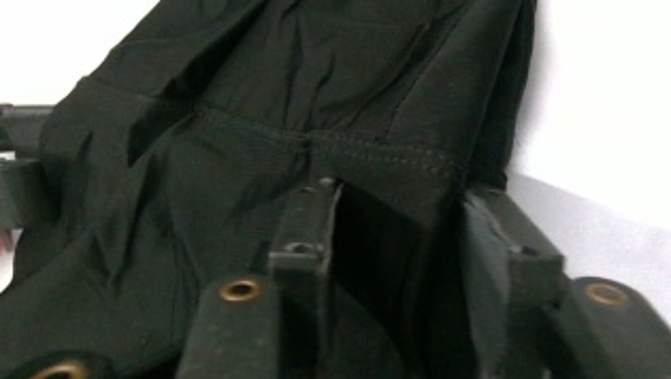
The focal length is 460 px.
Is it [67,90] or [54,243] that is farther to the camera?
[67,90]

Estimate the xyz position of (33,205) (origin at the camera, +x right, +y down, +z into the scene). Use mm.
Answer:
(-107, 6, 166)

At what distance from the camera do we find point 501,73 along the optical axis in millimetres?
99

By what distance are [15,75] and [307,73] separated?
0.26 meters

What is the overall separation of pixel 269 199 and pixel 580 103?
0.08 metres

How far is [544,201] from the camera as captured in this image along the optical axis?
0.353 ft

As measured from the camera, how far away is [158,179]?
0.507 ft

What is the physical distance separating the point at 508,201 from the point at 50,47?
29.5 centimetres

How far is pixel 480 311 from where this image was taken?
7.8 centimetres

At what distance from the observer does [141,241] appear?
5.92 inches

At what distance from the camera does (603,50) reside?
0.11 m

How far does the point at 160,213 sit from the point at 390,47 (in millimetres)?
90

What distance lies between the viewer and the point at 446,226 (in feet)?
0.29

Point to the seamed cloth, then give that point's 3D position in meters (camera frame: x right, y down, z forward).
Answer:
(346, 54), at (0.003, -0.034, 0.117)

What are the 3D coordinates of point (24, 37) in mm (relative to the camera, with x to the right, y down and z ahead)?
(-203, -100, 305)

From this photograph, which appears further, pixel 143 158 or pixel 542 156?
pixel 143 158

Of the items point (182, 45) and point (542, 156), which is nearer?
point (542, 156)

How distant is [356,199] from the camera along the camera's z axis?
97 millimetres
